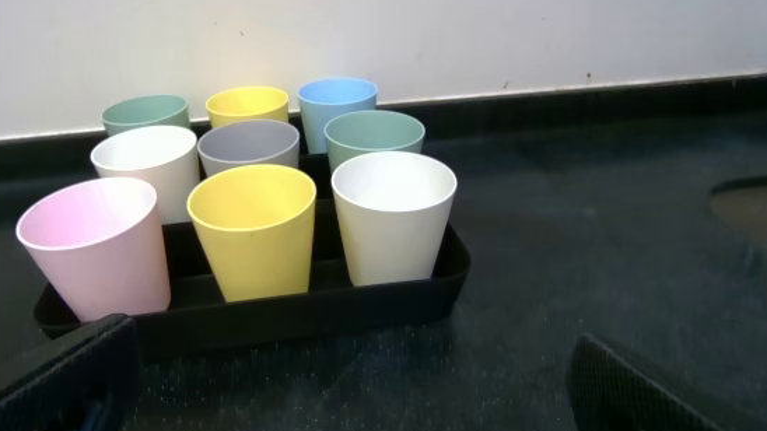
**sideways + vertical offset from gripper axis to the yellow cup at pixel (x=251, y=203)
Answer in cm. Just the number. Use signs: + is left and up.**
(6.6, -5.5)

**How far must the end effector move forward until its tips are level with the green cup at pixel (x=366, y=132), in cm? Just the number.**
29.4

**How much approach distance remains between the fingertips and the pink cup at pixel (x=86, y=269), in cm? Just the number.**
11.9

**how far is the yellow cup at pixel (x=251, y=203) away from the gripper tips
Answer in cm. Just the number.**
21.7

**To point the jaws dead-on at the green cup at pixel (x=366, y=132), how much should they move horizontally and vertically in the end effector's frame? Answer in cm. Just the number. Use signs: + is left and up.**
(-1.0, -3.4)

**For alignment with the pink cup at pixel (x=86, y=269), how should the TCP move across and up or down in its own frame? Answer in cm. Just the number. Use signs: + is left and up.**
(13.6, -5.8)

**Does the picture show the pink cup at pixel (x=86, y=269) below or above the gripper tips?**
above

